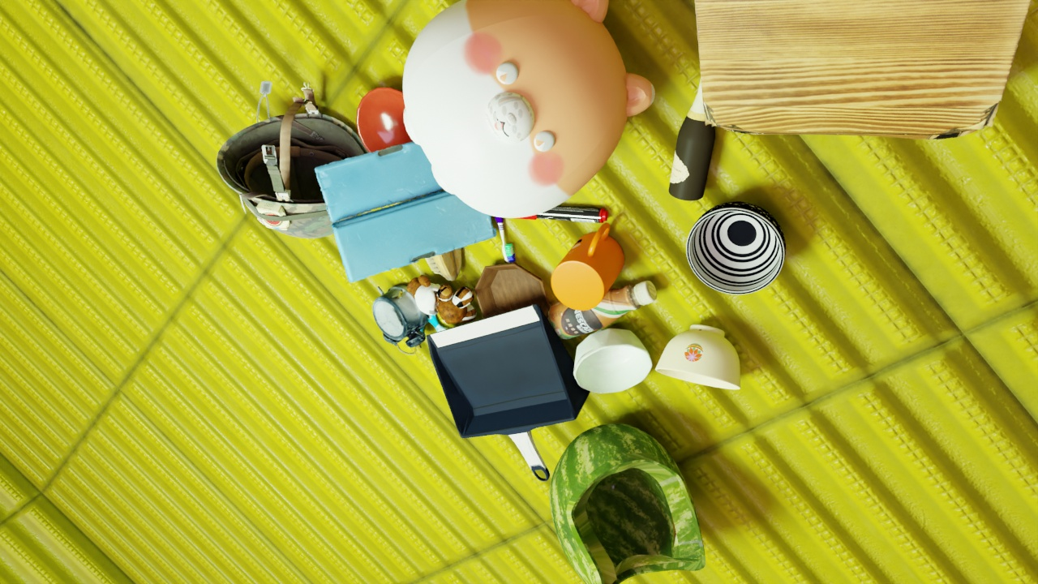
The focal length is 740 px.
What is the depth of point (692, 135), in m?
0.894
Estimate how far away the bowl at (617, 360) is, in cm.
111.8
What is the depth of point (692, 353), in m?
1.012
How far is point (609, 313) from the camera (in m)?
1.065
